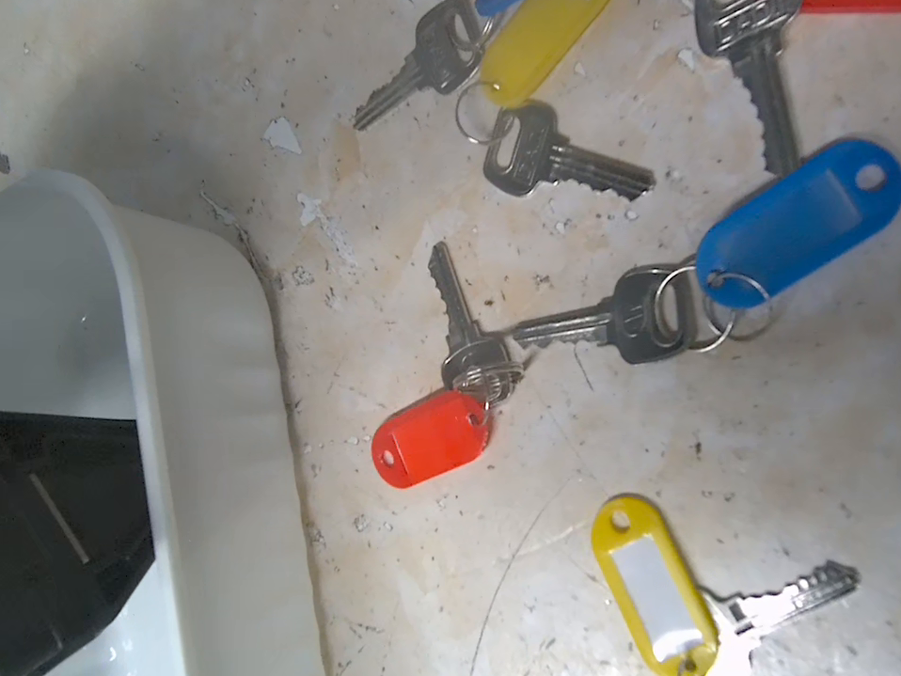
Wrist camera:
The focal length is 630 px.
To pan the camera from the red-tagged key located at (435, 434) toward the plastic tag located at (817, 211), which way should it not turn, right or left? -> left
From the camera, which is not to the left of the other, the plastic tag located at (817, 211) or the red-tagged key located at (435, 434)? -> the plastic tag
